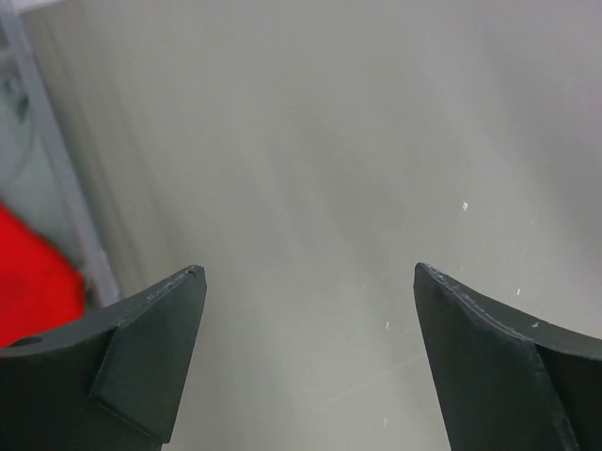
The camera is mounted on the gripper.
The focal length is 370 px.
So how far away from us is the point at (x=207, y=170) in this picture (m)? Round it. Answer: 0.39 m
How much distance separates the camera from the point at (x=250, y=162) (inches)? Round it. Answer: 15 in
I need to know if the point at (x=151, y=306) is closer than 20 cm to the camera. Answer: yes
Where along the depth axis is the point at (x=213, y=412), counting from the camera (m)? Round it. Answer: 0.35 m
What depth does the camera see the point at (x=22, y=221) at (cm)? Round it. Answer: 32 cm
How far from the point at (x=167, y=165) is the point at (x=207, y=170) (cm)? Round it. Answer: 4 cm
